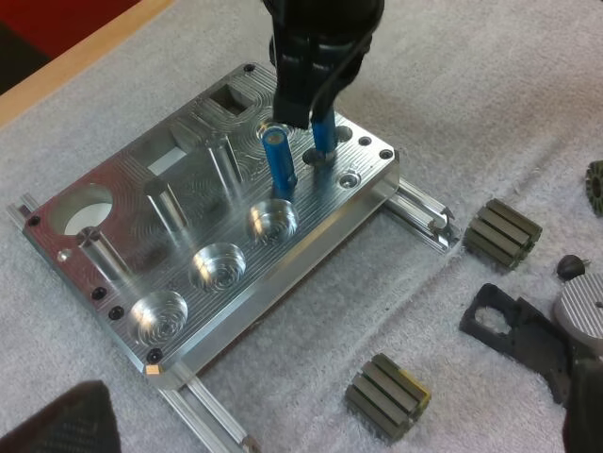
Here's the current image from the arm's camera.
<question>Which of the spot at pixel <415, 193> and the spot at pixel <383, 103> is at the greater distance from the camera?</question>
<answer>The spot at pixel <383, 103></answer>
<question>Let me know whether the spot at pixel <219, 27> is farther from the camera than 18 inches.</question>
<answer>Yes</answer>
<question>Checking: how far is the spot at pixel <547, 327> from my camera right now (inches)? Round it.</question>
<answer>Approx. 15 inches</answer>
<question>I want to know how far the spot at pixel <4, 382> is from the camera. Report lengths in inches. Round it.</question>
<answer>Approx. 17 inches</answer>
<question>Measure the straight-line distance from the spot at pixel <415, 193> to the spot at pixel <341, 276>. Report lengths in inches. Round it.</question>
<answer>Approx. 3 inches</answer>
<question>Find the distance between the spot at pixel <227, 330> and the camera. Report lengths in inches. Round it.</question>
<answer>Approx. 15 inches</answer>
